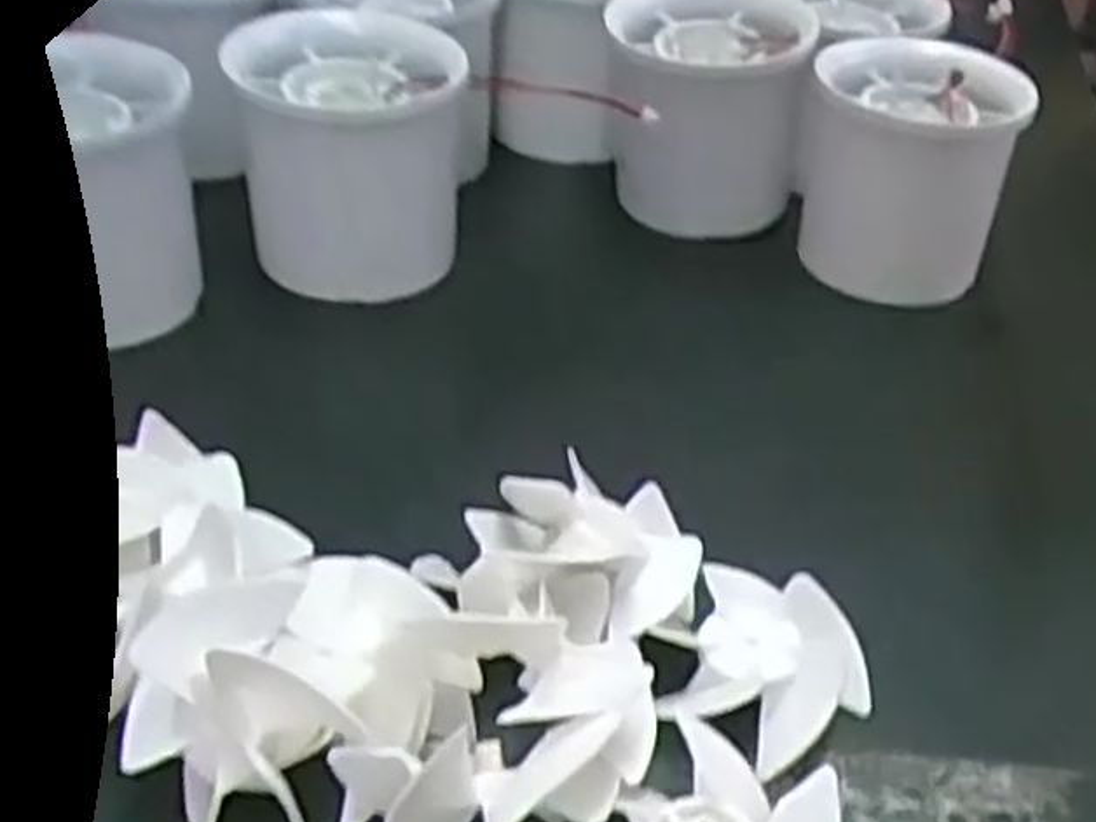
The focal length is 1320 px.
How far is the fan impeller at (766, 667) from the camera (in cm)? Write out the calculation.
Edge pixels: (765, 579), (765, 783)
Actual size ≈ 3.6 cm
Size in pixels = 783 − 579 = 204 px
Distance = focal length × actual size / size in pixels = 1320 × 3.6 / 204 = 23.3 cm
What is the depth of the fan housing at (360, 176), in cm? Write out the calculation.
Edge pixels: (343, 9), (343, 304)
Actual size ≈ 7.3 cm
Size in pixels = 304 − 9 = 295 px
Distance = focal length × actual size / size in pixels = 1320 × 7.3 / 295 = 32.7 cm
